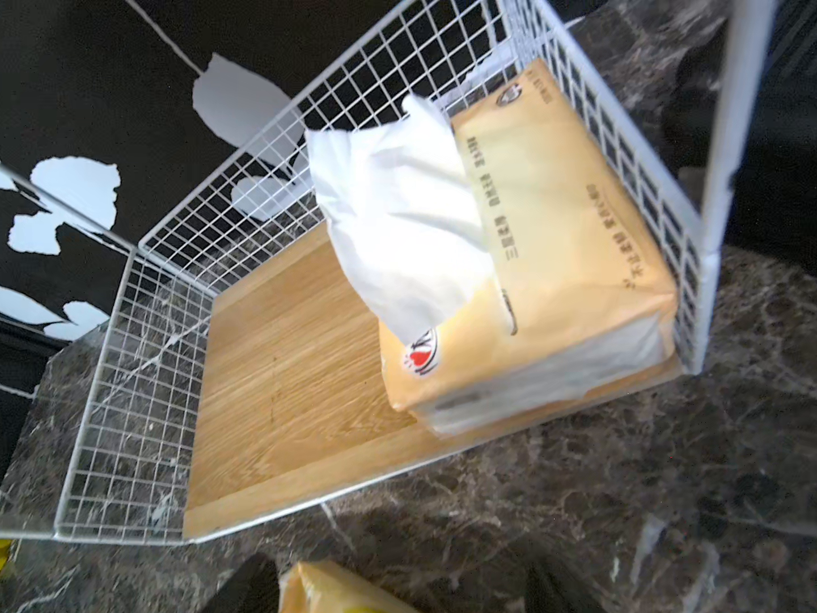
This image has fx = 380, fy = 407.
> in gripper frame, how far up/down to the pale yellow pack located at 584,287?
Up 0.053 m.
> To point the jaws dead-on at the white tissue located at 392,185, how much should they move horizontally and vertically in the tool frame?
Left 0.003 m and up 0.074 m.
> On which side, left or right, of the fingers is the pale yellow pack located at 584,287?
Right.
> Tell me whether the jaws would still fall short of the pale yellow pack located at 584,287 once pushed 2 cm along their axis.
Yep.
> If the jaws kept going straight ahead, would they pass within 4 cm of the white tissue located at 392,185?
Nope.
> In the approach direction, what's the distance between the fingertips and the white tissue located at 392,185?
Approximately 0.109 m.
